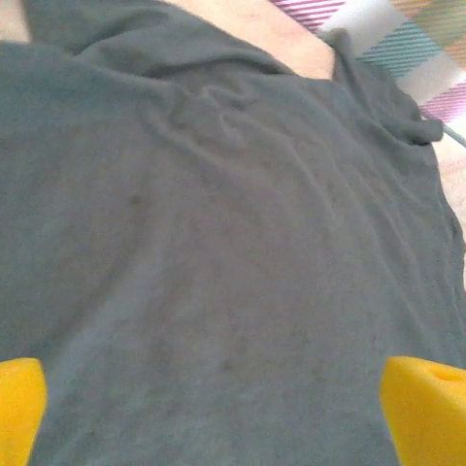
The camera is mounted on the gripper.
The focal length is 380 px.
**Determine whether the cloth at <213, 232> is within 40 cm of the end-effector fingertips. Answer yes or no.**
Yes

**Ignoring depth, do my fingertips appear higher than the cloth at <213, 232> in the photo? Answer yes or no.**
No

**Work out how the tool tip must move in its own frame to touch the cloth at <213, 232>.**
0.3 cm right, then 6.7 cm down, then 22.0 cm forward

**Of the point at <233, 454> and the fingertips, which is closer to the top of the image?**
The fingertips

